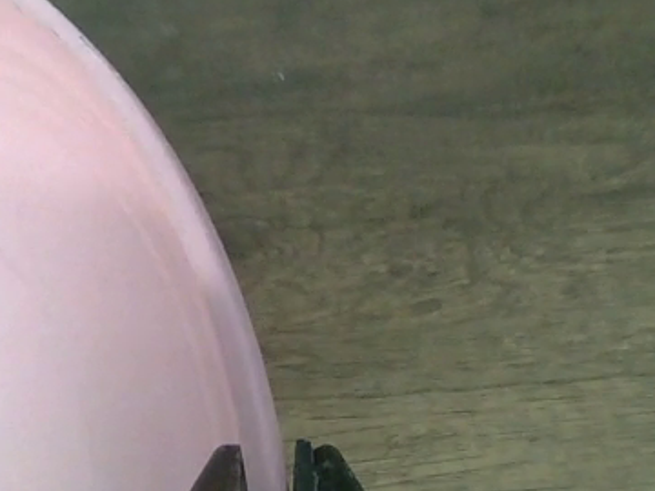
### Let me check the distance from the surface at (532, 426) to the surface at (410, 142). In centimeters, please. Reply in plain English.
A string stretched from the surface at (532, 426) to the surface at (410, 142) would measure 11 cm.

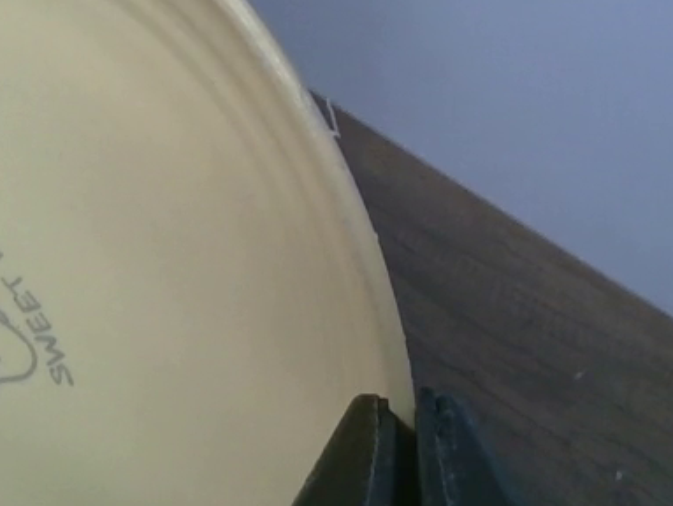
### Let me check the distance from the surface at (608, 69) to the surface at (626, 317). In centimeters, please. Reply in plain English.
A string stretched from the surface at (608, 69) to the surface at (626, 317) would measure 19 cm.

